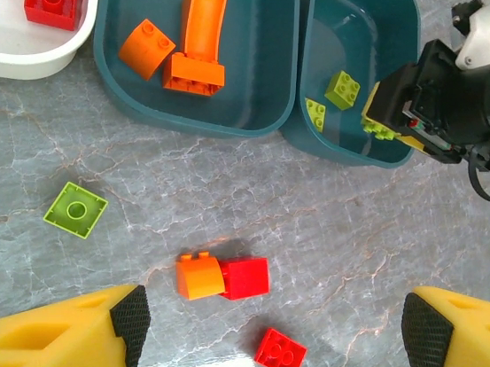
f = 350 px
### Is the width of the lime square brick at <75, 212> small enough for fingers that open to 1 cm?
No.

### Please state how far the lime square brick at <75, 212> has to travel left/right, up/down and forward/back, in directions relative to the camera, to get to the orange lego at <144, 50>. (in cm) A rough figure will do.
right: 4, up: 13, forward: 3

